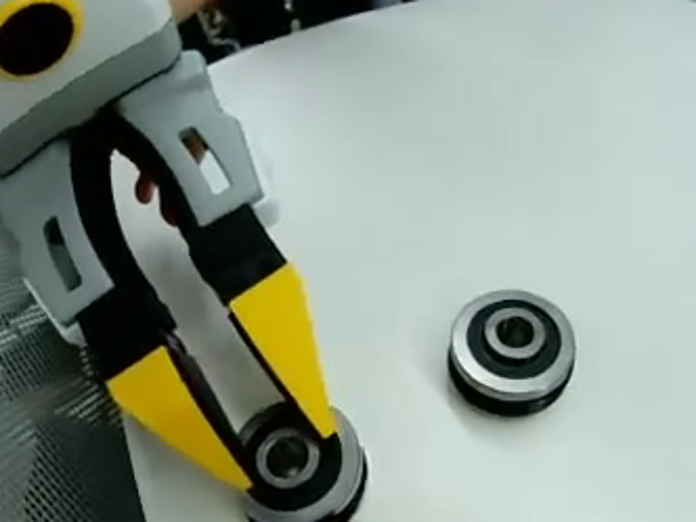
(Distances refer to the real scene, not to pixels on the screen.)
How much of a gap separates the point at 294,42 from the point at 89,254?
44.9cm

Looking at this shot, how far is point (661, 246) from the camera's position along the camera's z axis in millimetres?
166

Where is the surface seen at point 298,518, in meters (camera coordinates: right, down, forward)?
(-0.013, 0.070, 0.106)

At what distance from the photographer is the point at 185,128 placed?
125 mm

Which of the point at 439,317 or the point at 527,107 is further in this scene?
the point at 527,107

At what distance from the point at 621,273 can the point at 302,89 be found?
0.287 metres

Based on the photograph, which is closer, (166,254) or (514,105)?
(166,254)

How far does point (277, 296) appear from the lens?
4.59 inches

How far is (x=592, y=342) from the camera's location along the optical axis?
142 mm

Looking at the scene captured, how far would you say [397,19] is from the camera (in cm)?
48.1

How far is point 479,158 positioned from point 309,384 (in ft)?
0.559

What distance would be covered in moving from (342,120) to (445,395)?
21.1cm

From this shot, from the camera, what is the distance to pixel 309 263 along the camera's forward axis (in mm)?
200

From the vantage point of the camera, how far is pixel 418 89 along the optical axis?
0.313 meters

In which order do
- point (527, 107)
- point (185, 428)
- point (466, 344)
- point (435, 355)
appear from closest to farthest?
1. point (185, 428)
2. point (466, 344)
3. point (435, 355)
4. point (527, 107)

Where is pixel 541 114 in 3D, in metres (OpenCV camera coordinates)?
(0.125, -0.098, 0.259)

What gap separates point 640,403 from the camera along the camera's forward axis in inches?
4.77

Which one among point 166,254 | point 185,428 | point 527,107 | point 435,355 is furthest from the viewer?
point 527,107

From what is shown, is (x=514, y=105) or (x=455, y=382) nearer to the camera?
(x=455, y=382)

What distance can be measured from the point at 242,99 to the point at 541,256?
298 mm

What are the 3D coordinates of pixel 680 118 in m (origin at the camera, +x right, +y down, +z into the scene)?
(0.235, -0.108, 0.239)

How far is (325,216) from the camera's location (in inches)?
8.70

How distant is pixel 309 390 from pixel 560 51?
383mm
